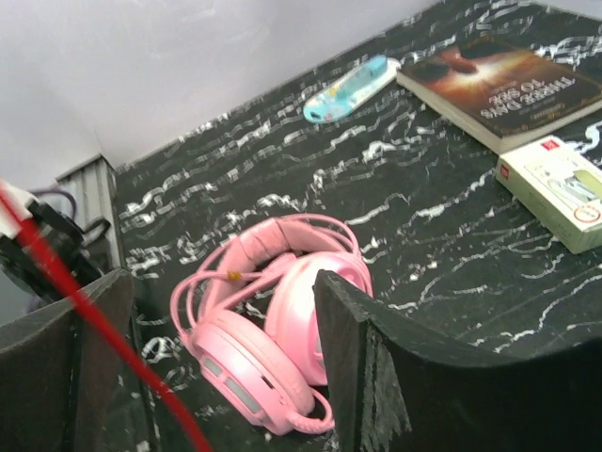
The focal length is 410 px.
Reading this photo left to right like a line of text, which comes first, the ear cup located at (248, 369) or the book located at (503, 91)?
The ear cup
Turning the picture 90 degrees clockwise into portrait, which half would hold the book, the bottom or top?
Bottom
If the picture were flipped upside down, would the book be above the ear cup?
No
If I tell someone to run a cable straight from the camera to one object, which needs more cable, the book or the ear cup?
The book
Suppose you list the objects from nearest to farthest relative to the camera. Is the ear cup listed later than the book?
No
